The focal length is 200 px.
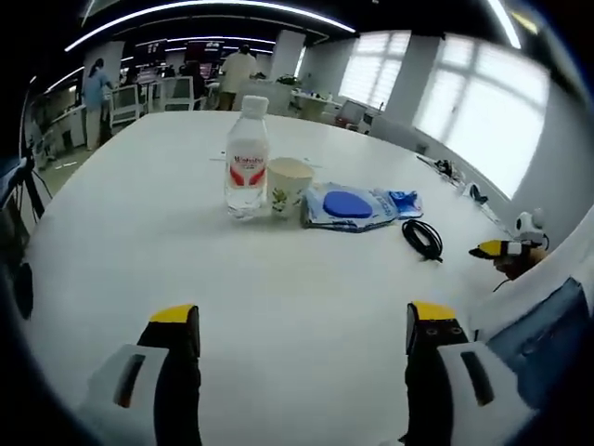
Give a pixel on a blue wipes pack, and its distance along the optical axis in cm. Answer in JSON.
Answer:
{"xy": [352, 207], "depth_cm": 37.1}

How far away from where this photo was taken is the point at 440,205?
1.934ft

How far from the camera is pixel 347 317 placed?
0.685 ft

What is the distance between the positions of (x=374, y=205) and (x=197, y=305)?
372 millimetres

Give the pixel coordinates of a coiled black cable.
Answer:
(421, 239)

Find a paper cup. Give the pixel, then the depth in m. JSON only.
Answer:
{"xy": [290, 186], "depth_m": 0.270}

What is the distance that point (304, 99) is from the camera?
3.329m

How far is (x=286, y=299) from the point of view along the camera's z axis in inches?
8.28

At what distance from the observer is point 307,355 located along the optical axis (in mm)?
164

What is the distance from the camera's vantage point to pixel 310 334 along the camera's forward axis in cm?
18.3

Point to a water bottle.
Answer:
(247, 158)

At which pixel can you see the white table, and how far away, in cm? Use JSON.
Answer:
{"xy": [138, 242], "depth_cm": 19.9}

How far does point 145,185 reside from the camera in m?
0.285

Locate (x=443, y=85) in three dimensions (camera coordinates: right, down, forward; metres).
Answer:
(1.846, -1.793, 1.602)

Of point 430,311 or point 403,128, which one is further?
point 403,128

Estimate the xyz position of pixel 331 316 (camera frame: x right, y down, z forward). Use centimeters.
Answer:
(3.3, 11.0, 20.6)

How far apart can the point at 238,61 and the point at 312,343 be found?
2.830 metres

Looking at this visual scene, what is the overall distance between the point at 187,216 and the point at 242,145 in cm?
14.3

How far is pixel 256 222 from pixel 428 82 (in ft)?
9.933

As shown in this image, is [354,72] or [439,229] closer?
[439,229]

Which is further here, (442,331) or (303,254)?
(303,254)

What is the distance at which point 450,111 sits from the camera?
163.8 cm
